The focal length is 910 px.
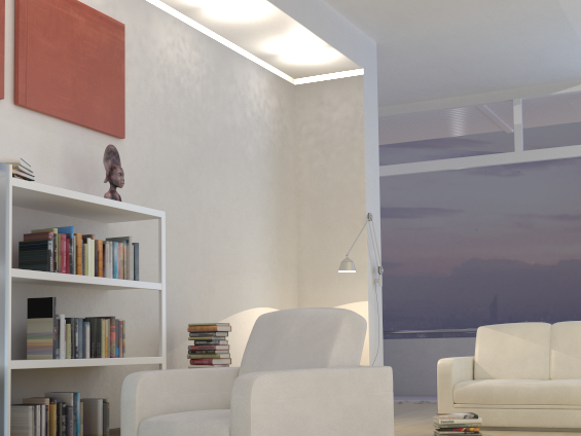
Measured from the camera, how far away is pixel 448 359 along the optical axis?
23.9ft

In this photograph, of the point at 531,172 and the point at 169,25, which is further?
the point at 531,172

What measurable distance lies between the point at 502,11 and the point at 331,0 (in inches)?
60.4

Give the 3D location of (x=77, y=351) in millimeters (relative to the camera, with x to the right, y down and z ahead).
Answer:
(-1193, 748, 5126)

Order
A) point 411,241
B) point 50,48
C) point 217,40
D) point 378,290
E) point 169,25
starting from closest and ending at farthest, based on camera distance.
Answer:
point 50,48, point 169,25, point 217,40, point 378,290, point 411,241

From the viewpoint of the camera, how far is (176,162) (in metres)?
6.90

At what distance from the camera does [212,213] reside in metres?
7.29

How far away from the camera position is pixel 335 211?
8.47m

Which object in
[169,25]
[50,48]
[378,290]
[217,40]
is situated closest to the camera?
[50,48]

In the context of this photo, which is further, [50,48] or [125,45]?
[125,45]

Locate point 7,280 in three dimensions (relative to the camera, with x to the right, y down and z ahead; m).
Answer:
(-1.32, 0.29, 4.31)

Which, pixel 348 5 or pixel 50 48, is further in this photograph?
pixel 348 5

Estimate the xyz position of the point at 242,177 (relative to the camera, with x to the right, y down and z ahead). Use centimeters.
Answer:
(-41, -34, 777)

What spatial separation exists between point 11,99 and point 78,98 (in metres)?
0.56

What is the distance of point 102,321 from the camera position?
17.5 feet

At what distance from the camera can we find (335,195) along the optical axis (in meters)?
8.49

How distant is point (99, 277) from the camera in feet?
17.3

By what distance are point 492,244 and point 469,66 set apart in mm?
6435

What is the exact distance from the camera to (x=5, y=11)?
544 cm

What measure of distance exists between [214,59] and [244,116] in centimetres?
60

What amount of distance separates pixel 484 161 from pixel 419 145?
541 cm

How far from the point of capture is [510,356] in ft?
24.8

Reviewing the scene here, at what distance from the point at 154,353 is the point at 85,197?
164 cm
